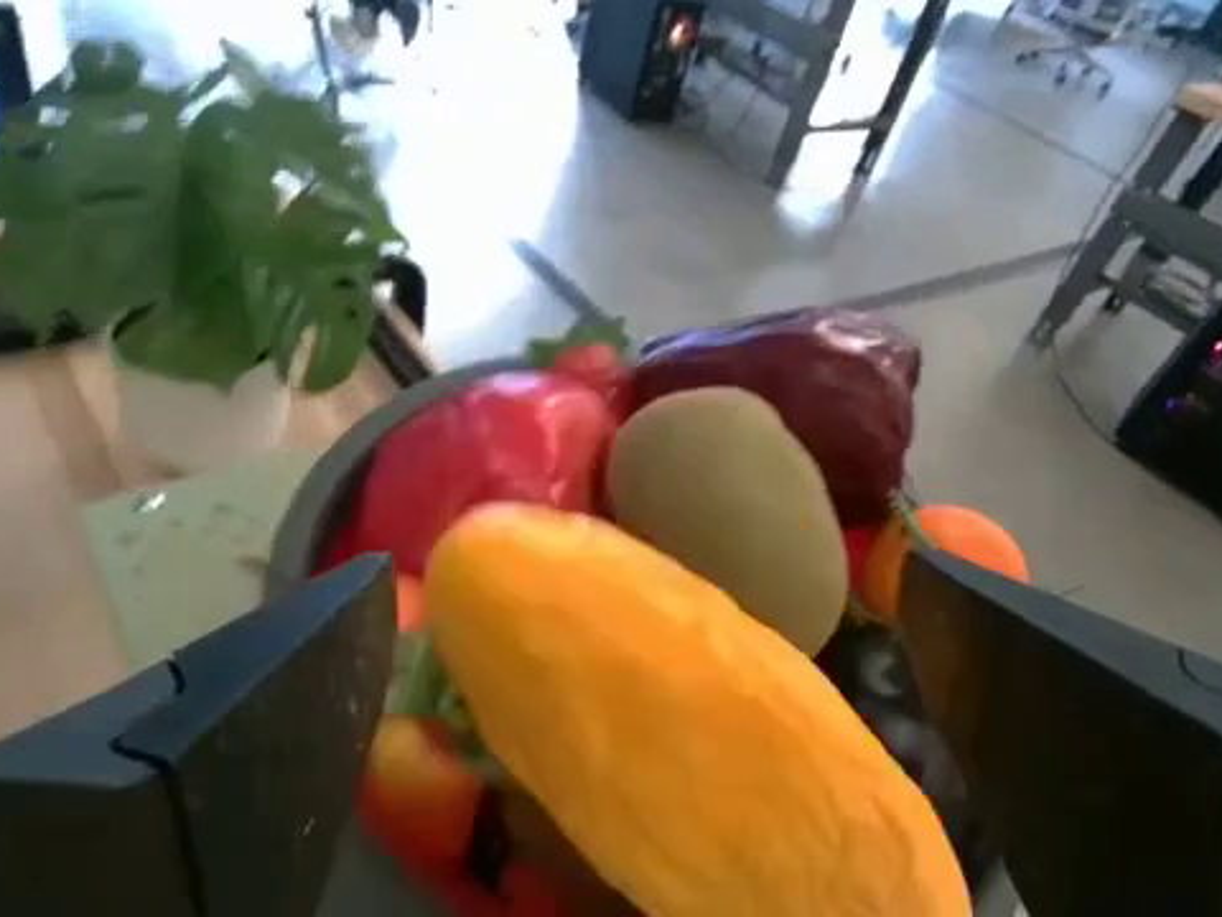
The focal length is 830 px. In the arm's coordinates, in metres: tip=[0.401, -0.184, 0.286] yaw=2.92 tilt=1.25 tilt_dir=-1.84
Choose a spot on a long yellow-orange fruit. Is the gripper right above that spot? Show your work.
Long yellow-orange fruit: pixel (670, 727)
Going straight down, the gripper lands at: (633, 701)
Gap right in the picture ≈ 0.006 m
Gap up in the picture ≈ -0.003 m
Picture right, in the arm's axes = (cos(yaw), sin(yaw)) = (cos(2.92), sin(2.92)) = (-0.976, 0.220)
Picture up, in the arm's axes = (-sin(yaw), cos(yaw)) = (-0.220, -0.976)
Move = gap right × picture right + gap up × picture up = 0.006 × (-0.976, 0.220) + (-0.003) × (-0.220, -0.976) = (-0.005, 0.004) m
Target = tip + move = (0.401, -0.184) + (-0.005, 0.004) = (0.396, -0.180) m
Length of the move = √((-0.005)² + 0.004²) = 0.006 m
Lined up (within 0.02 m)? 0.006 < 0.02, so yes
